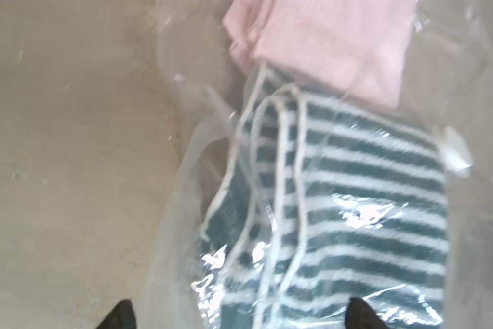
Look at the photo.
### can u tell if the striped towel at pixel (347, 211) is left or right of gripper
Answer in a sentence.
For the striped towel at pixel (347, 211), it's right.

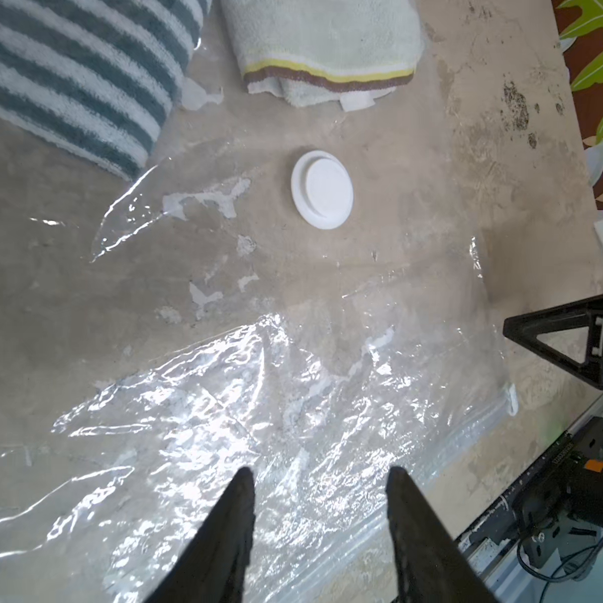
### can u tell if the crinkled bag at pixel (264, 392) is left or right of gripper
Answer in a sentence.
For the crinkled bag at pixel (264, 392), it's left.

